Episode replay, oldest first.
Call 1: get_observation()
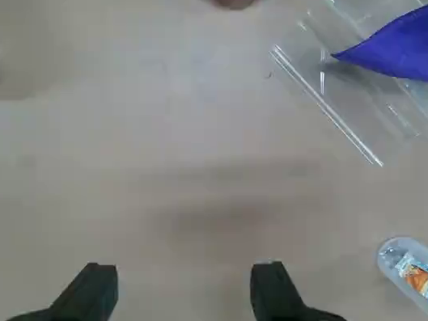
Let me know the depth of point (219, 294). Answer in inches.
~24.3 in.

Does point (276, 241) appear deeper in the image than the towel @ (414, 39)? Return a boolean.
True

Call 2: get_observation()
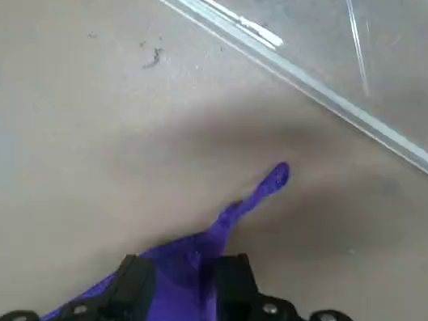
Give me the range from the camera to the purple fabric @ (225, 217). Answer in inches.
~6.9 in.

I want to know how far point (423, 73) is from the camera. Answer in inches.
~6.2 in.

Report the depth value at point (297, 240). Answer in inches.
~7.0 in.

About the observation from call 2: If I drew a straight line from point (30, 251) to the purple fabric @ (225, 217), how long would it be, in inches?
~5.1 in.

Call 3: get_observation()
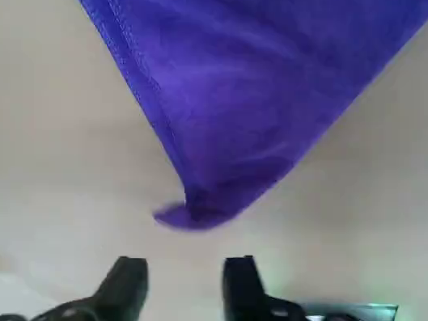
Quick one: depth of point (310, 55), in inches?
~7.8 in.

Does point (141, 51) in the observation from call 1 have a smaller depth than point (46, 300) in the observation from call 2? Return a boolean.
False

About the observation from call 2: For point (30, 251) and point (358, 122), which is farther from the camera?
Point (30, 251).

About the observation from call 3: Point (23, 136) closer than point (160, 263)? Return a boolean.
True

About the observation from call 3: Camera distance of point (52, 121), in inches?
~10.0 in.

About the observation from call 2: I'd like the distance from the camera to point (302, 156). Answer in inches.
~6.7 in.

